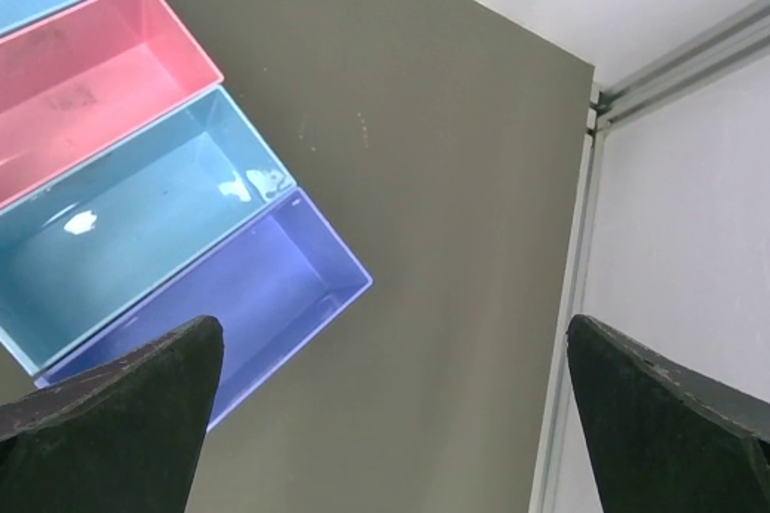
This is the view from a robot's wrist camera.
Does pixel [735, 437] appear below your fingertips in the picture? yes
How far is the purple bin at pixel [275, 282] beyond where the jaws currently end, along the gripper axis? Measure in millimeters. 159
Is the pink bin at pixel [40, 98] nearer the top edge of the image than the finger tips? yes
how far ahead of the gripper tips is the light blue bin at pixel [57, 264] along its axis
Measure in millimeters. 135
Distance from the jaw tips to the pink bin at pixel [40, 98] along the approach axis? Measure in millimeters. 222
